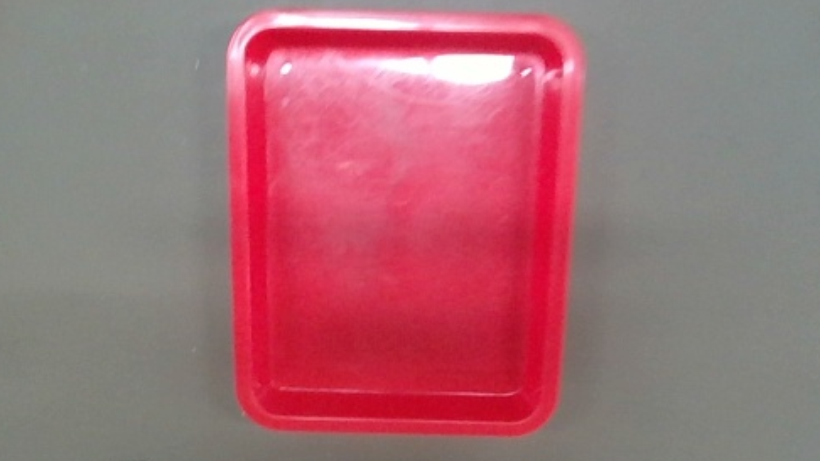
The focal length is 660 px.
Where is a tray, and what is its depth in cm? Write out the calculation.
Location: (405, 225)
Edge pixels: (399, 432), (405, 12)
Span in pixels = √((405 - 399)² + (432 - 12)²) = 420 px
Actual span ≈ 33.3 cm
Depth = focal length · actual span / span in pixels = 660 · 33.3 / 420 = 52.3 cm
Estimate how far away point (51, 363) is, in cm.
56.6
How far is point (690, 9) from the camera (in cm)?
50.2
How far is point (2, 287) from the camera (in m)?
0.55
